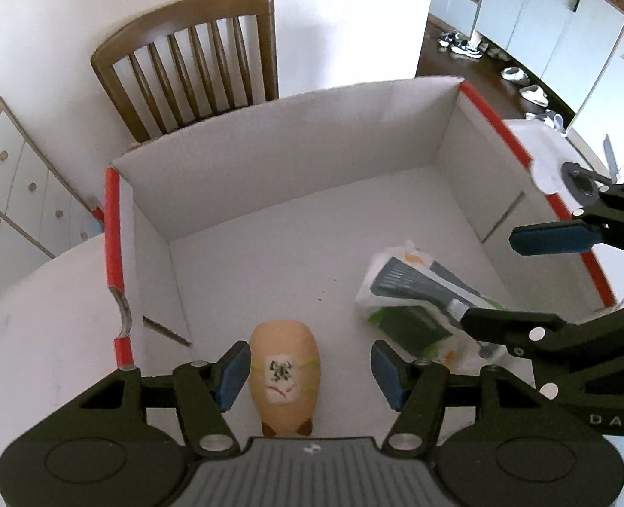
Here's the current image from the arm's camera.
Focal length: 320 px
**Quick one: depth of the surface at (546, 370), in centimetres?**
8.9

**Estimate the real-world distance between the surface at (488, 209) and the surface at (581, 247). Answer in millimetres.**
128

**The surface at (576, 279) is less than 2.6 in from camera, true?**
No

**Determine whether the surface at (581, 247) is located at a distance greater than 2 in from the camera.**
Yes

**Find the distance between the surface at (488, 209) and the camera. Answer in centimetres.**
24.7

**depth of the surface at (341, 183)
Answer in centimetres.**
29.2

